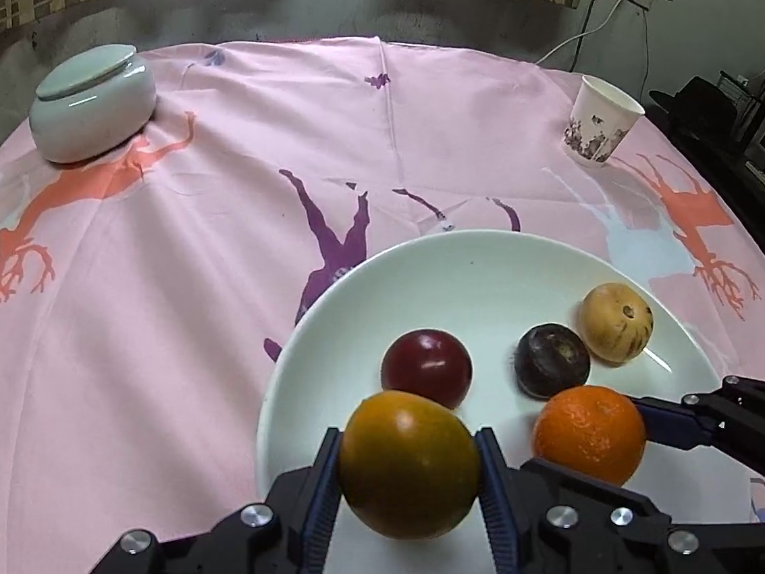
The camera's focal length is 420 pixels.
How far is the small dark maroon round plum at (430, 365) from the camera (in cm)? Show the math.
Real span ≈ 3.8 cm
Opposite edges: (386, 352), (471, 377)
Span in pixels = √((471 − 386)² + (377 − 352)²) = 89 px
Depth = focal length × real span / span in pixels = 420 × 3.8 / 89 = 17.9 cm
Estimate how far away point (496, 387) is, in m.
0.207
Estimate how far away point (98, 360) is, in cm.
17.7
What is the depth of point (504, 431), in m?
0.194
